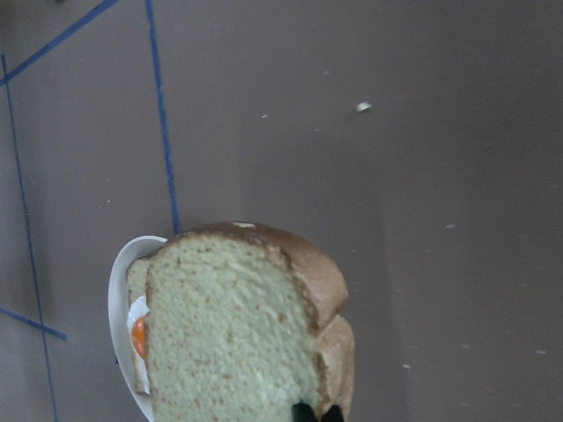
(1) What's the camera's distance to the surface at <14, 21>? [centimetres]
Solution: about 55.8 centimetres
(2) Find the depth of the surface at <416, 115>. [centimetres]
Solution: about 22.6 centimetres
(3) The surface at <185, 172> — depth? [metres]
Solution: about 0.358 metres
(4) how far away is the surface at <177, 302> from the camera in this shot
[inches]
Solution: about 6.1 inches
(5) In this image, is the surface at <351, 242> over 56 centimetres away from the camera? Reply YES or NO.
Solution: NO
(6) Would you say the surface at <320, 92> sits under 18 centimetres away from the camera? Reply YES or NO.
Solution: NO
